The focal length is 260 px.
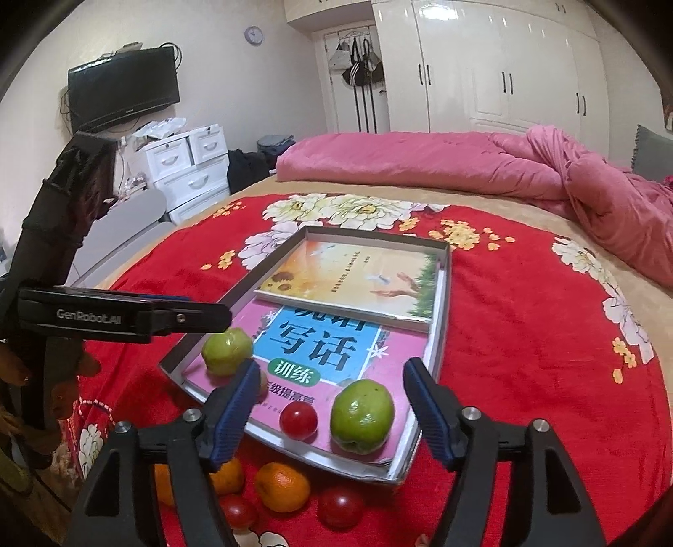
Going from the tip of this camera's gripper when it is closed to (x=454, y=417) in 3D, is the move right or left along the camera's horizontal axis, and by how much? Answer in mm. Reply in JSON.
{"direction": "right", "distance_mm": 39}

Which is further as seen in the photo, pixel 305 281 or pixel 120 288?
pixel 120 288

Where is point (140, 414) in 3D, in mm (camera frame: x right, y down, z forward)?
(-196, 121, 186)

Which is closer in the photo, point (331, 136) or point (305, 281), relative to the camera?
point (305, 281)

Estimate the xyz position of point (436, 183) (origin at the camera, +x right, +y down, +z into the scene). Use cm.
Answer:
(27.2, -29.5, 60.4)

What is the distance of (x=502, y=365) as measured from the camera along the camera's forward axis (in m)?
0.192

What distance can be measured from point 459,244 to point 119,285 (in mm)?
619

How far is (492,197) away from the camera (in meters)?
0.554

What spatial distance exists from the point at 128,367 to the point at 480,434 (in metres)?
0.345

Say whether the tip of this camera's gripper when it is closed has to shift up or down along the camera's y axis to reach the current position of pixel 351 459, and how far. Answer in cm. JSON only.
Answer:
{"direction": "down", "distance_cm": 7.7}

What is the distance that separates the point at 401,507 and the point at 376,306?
18.8 cm

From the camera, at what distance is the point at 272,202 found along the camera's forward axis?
22.38 inches

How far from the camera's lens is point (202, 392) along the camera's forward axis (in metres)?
0.205

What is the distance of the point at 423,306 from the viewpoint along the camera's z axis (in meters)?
0.254

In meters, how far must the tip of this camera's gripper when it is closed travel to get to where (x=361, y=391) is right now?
0.046

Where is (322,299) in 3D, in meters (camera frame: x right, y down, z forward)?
(-0.013, 0.005, 0.280)

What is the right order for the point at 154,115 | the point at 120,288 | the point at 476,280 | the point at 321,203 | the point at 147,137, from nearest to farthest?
the point at 476,280 < the point at 120,288 < the point at 321,203 < the point at 147,137 < the point at 154,115

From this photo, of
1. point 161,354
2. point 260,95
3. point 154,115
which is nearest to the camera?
point 161,354

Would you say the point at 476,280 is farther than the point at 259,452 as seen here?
Yes

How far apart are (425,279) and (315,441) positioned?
0.718ft

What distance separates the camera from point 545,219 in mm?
436

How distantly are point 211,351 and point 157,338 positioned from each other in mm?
139

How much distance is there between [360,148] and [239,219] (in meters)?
0.459

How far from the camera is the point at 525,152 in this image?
2.132ft

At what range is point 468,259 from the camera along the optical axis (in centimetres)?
32.0

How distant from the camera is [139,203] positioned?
0.948m

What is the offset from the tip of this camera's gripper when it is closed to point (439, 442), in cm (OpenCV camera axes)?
(3.3, 1.2, -6.0)
